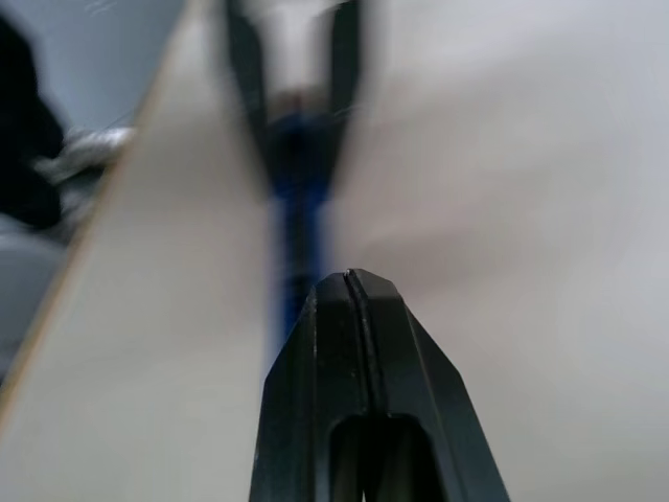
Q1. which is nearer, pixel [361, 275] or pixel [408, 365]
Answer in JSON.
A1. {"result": "pixel [408, 365]"}

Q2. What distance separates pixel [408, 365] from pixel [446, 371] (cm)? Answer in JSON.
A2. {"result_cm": 1}

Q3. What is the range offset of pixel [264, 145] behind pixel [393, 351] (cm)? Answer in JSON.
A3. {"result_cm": 5}

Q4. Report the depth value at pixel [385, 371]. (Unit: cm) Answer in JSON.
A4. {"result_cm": 6}

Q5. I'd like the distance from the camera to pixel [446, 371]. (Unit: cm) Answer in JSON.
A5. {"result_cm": 7}

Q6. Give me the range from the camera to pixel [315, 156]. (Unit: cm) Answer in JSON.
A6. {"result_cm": 12}

